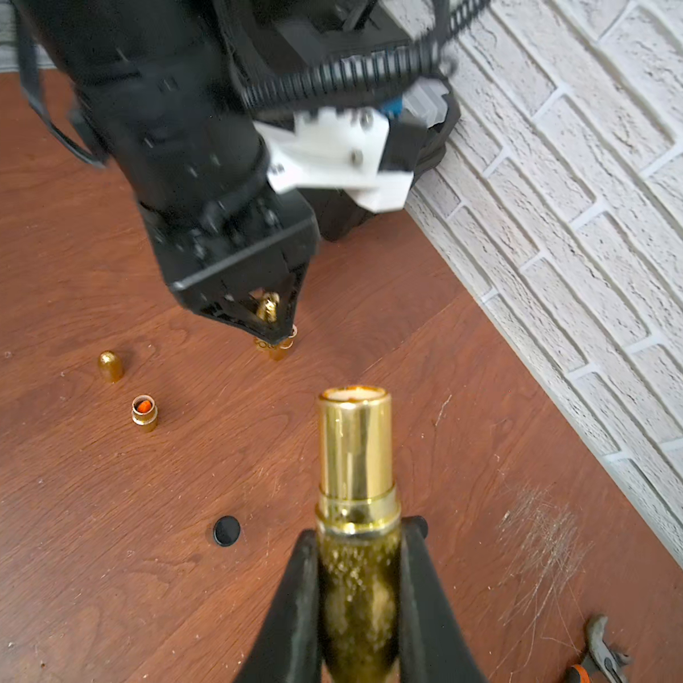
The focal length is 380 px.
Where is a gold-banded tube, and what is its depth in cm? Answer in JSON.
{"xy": [358, 501], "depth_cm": 7.4}
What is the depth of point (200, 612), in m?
0.324
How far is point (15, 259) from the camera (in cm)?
36.8
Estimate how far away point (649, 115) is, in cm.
41.1
